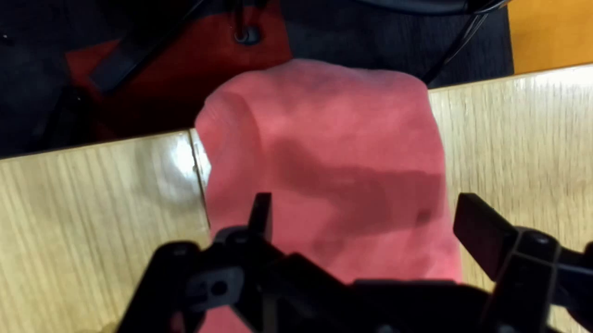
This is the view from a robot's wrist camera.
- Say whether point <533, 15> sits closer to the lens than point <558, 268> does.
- Nope
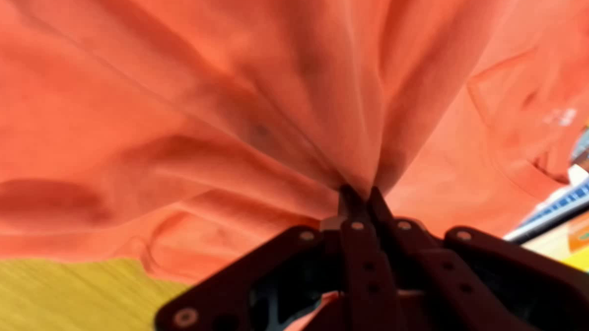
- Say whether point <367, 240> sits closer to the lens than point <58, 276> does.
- Yep
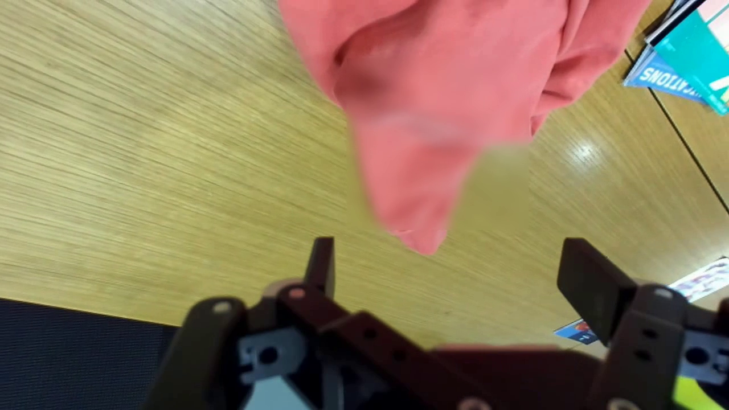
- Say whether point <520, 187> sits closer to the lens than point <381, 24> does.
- Nope
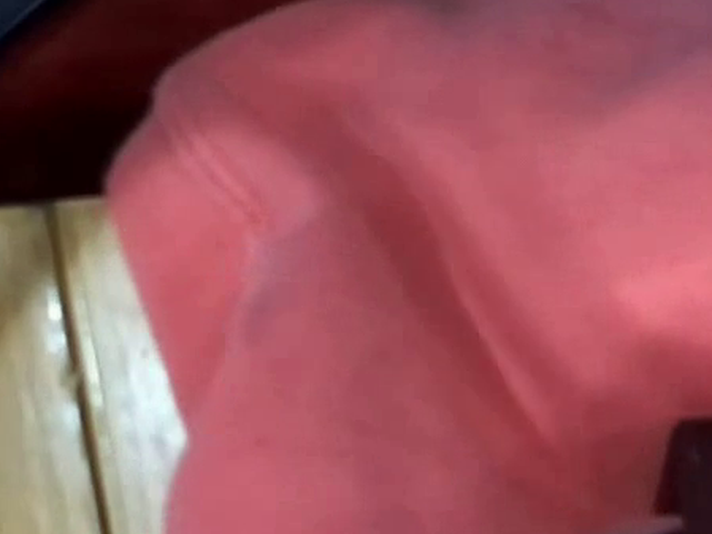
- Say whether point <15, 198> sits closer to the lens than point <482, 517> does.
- Nope
